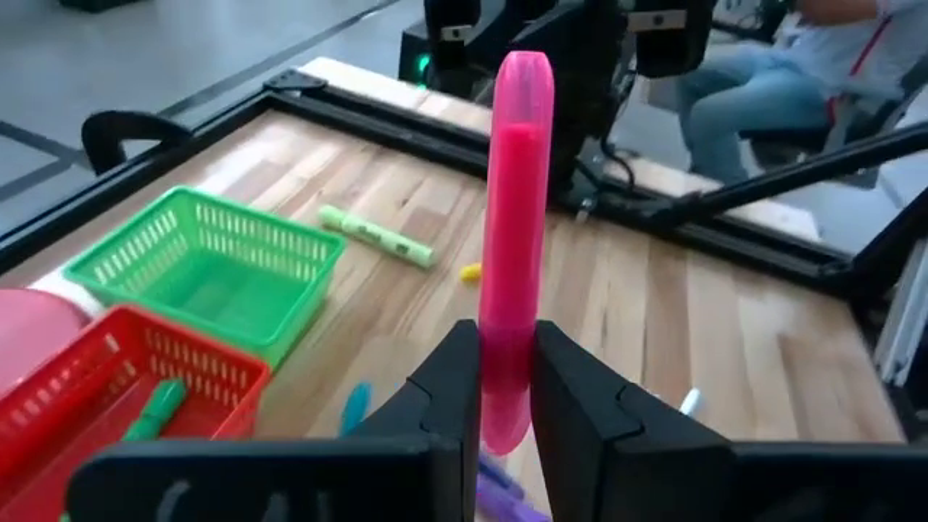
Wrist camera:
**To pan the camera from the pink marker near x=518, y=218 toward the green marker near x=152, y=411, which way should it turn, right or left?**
left

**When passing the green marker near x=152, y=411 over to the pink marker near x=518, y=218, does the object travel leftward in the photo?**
no

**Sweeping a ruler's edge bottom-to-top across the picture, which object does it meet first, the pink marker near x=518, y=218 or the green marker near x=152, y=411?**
the green marker

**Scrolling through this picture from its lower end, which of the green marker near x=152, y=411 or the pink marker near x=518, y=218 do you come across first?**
the green marker

